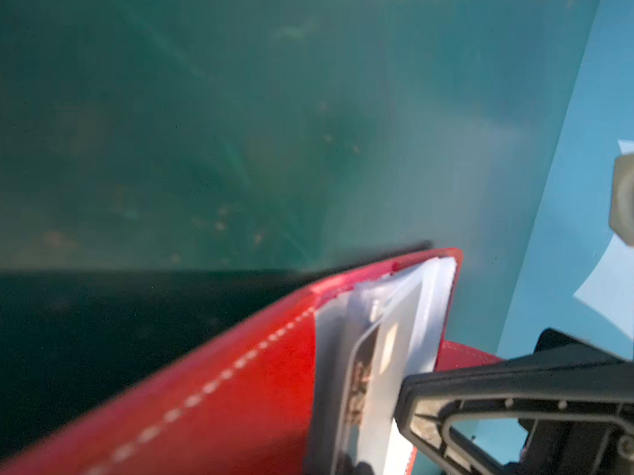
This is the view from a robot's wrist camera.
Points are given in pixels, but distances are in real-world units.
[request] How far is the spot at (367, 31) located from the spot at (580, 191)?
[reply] around 56.4 centimeters
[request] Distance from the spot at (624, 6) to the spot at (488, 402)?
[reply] around 60.3 centimeters
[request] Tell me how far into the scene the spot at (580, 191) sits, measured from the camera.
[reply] around 51.3 centimeters
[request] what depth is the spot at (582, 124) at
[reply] around 51.1 centimeters
